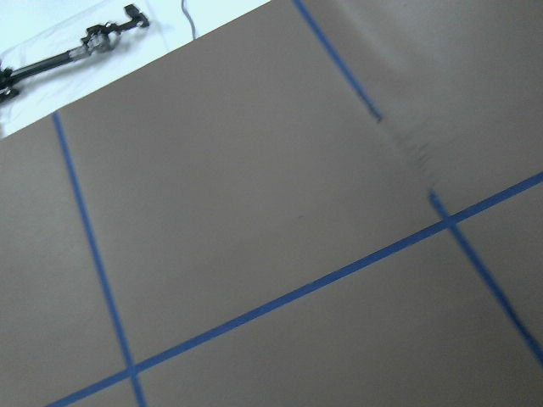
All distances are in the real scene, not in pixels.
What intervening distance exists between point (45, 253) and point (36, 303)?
0.07m

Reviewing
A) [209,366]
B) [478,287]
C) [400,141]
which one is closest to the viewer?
[478,287]

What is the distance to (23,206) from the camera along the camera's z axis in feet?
1.83

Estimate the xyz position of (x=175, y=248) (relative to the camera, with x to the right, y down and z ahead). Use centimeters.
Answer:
(-12.1, 5.4, 49.2)

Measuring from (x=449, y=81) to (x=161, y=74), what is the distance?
0.39 metres

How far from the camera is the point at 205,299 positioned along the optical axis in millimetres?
464

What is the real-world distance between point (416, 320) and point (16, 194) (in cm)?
55.7

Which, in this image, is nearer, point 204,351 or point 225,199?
point 204,351

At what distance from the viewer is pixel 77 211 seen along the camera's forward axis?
21.14 inches

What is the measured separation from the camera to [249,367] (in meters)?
0.43

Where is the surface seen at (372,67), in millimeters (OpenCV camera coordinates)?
(130, -180, 512)

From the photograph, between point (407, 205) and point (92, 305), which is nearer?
point (407, 205)

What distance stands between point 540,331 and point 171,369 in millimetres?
389

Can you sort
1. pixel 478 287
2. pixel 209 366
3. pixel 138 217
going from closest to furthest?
pixel 478 287
pixel 209 366
pixel 138 217

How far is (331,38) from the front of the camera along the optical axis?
1.764 feet

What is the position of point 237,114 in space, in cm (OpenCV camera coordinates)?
(-4.6, -12.4, 53.2)

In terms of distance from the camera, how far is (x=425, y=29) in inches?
20.18

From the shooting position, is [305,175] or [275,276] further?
[305,175]

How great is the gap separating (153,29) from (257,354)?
0.62 m

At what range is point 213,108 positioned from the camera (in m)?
0.54

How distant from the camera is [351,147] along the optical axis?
0.48 meters

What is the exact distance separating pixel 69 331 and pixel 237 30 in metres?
0.46

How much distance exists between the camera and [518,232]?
0.42 meters
